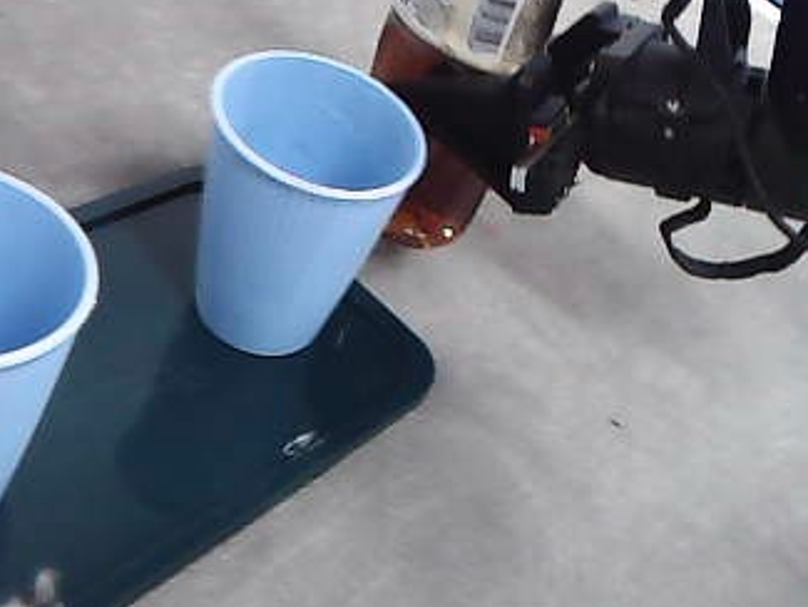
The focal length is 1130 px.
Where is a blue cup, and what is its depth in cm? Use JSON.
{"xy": [314, 157], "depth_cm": 48.3}
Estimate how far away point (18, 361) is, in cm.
31.0
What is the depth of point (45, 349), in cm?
31.6
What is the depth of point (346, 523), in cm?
45.3
